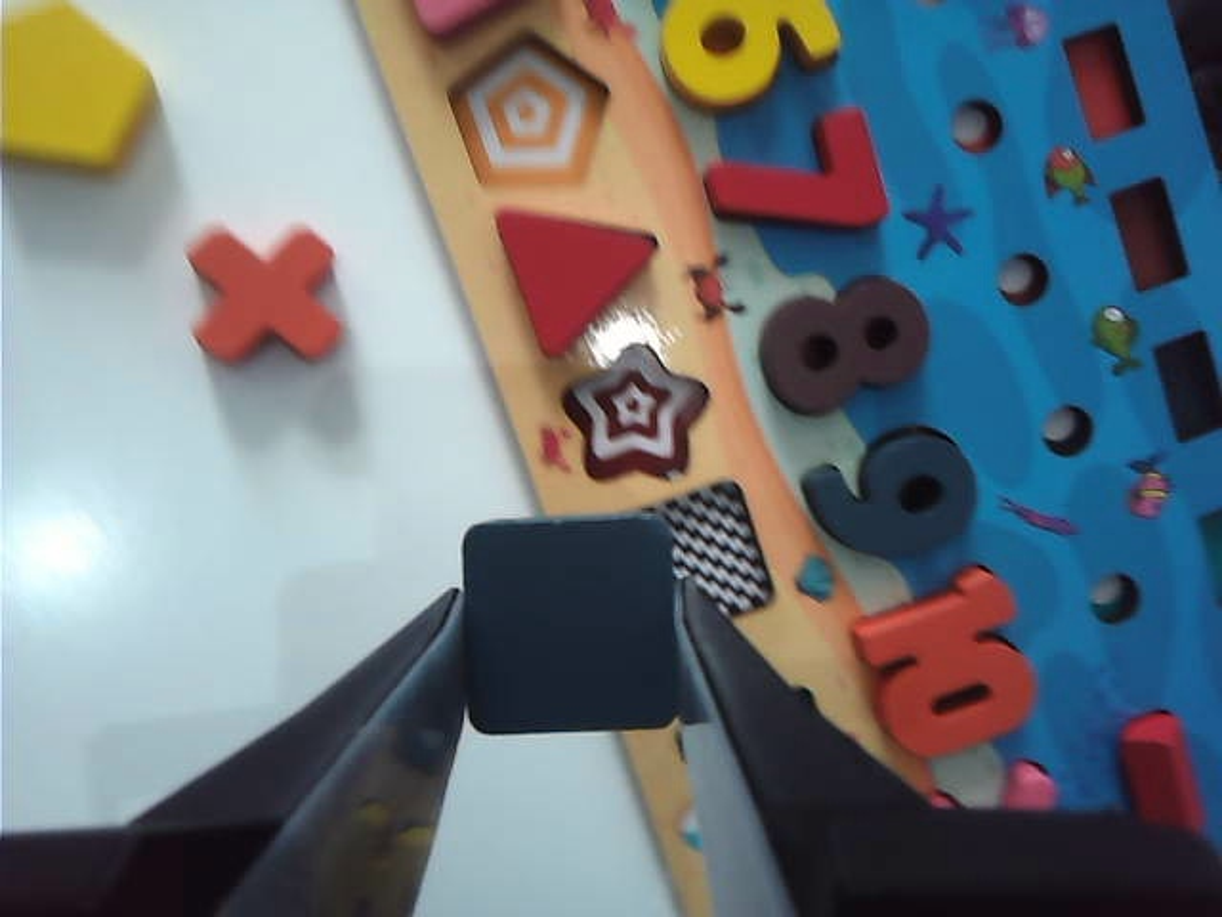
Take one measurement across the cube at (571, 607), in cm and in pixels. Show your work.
Actual size: about 3.2 cm
Edges: (568, 518), (576, 732)
Size in the image = sqrt((576 - 568)^2 + (732 - 518)^2) = 214 px
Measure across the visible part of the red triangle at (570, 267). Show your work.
Actual size: about 3.0 cm
Edges: (556, 355), (578, 219)
Size in the image = sqrt((578 - 556)^2 + (355 - 219)^2) = 138 px
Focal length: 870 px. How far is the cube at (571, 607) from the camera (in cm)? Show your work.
Distance from the camera = focal length * actual size / size in the image = 870 * 3.2 / 214 = 13.0 cm
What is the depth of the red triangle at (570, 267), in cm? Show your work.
Distance from the camera = focal length * actual size / size in the image = 870 * 3.0 / 138 = 18.9 cm
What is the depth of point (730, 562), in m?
0.208
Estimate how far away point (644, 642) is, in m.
0.125
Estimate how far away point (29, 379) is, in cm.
17.6
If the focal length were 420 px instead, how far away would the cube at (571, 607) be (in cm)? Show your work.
Distance from the camera = focal length * actual size / size in the image = 420 * 3.2 / 214 = 6.3 cm
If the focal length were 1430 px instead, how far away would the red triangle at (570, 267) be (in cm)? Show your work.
Distance from the camera = focal length * actual size / size in the image = 1430 * 3.0 / 138 = 31.1 cm
